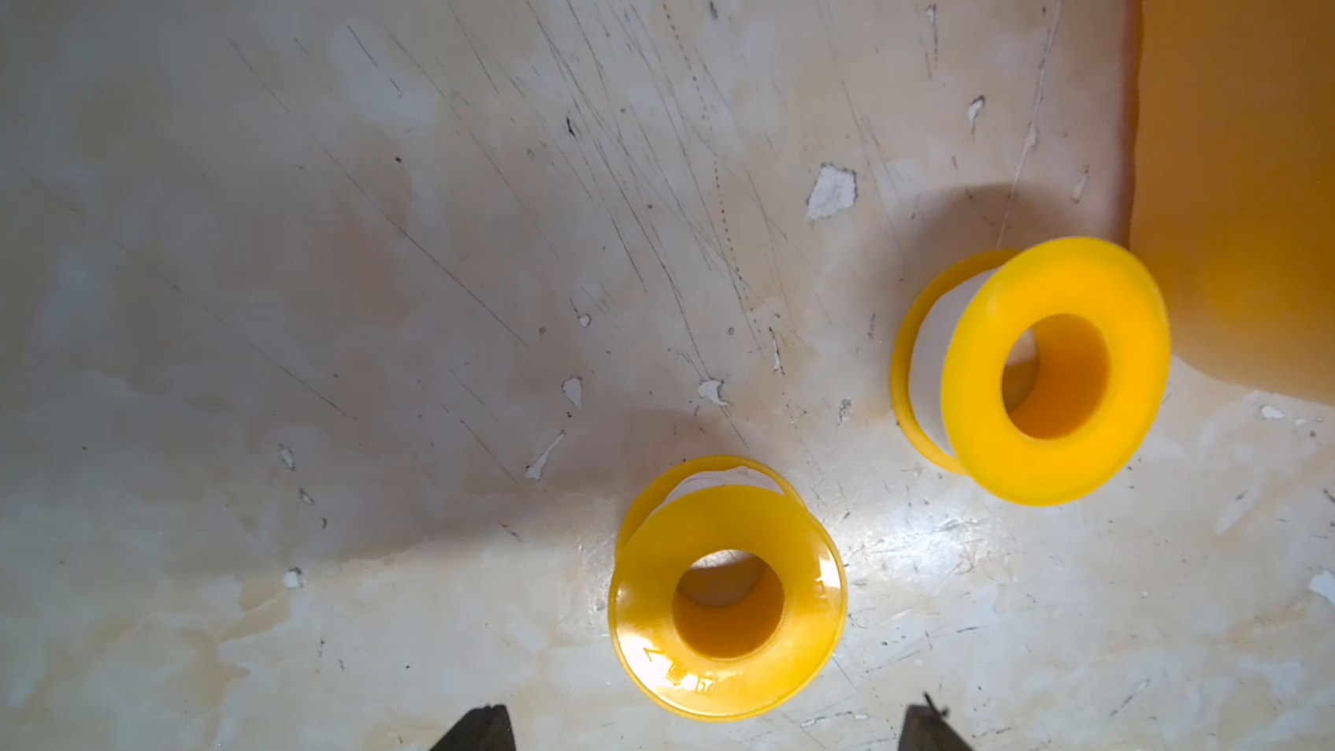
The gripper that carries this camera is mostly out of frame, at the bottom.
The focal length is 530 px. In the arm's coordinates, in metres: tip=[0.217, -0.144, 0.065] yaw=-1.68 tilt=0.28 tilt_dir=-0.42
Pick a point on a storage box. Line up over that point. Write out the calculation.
Storage box: pixel (1281, 193)
Going straight down, the gripper lands at: (679, 647)
Gap right in the image: about 0.114 m
Gap up in the image: about 0.091 m
Image right, in the arm's axes = (cos(yaw), sin(yaw)) = (cos(-1.68), sin(-1.68)) = (-0.109, -0.994)
Image up, in the arm's axes = (-sin(yaw), cos(yaw)) = (0.994, -0.109)
Move = gap right * image right + gap up * image up = 0.114 * (-0.109, -0.994) + 0.091 * (0.994, -0.109) = (0.078, -0.123) m
New position = tip + move = (0.217, -0.144) + (0.078, -0.123) = (0.295, -0.267) m
Length of the move = sqrt(0.078^2 + (-0.123)^2) = 0.146 m
Already lined up (within 0.02 m)? 0.146 >= 0.02, so no
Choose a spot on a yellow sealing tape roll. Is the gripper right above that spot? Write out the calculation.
Yellow sealing tape roll: pixel (728, 621)
Going straight down, the gripper lands at: (679, 647)
Gap right in the image: about 0.014 m
Gap up in the image: about -0.002 m
Image right, in the arm's axes = (cos(yaw), sin(yaw)) = (cos(-1.68), sin(-1.68)) = (-0.109, -0.994)
Image up, in the arm's axes = (-sin(yaw), cos(yaw)) = (0.994, -0.109)
Move = gap right * image right + gap up * image up = 0.014 * (-0.109, -0.994) + (-0.002) * (0.994, -0.109) = (-0.004, -0.014) m
New position = tip + move = (0.217, -0.144) + (-0.004, -0.014) = (0.213, -0.158) m
Length of the move = sqrt((-0.004)^2 + (-0.014)^2) = 0.015 m
Lined up (within 0.02 m)? 0.015 < 0.02, so yes
